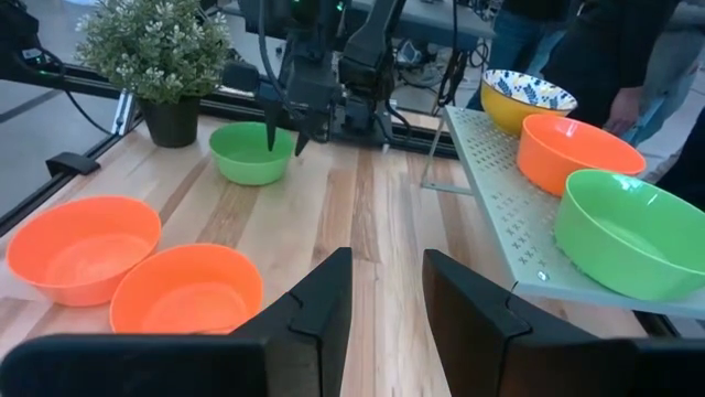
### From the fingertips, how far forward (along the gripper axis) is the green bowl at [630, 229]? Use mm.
194 mm forward.

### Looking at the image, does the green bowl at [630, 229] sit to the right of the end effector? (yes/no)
Yes

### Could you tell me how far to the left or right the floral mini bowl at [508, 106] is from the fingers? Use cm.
That's 16.9 cm right.

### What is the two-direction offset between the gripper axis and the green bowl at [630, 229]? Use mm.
It's 237 mm right and 79 mm down in the gripper's frame.

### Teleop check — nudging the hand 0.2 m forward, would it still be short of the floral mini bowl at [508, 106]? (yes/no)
Yes

